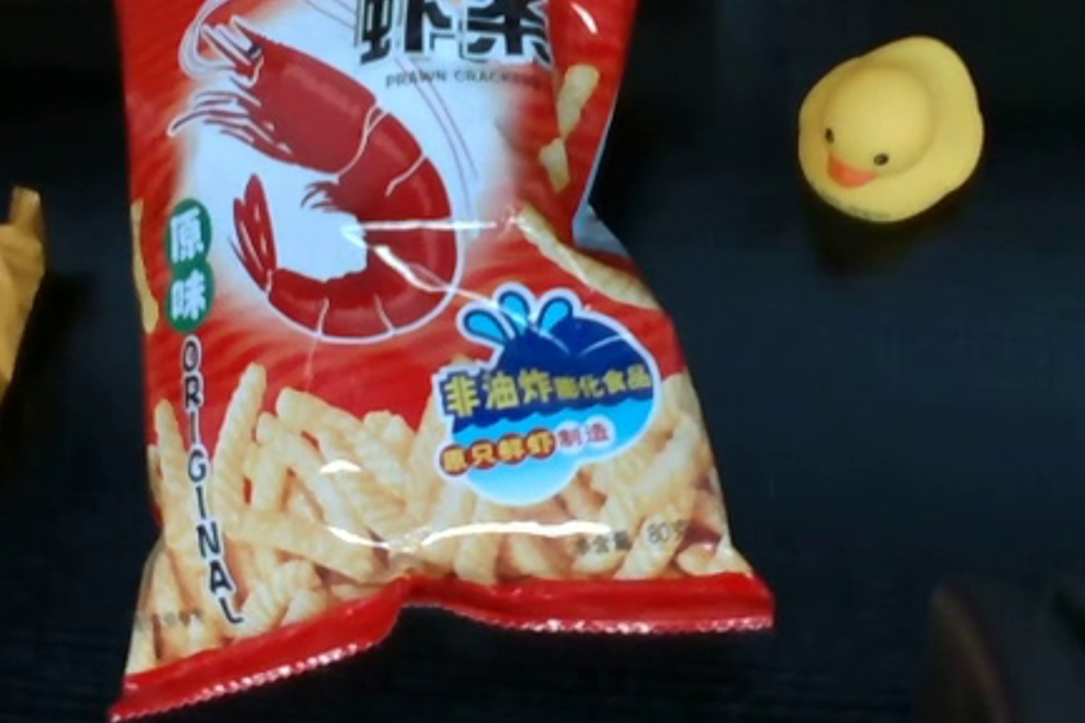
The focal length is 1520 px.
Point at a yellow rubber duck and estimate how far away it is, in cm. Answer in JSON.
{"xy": [892, 126], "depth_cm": 39.5}
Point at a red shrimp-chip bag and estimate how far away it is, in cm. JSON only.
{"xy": [423, 395], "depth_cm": 35.3}
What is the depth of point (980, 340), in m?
0.404
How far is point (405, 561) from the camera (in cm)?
35.2
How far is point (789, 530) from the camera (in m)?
0.389
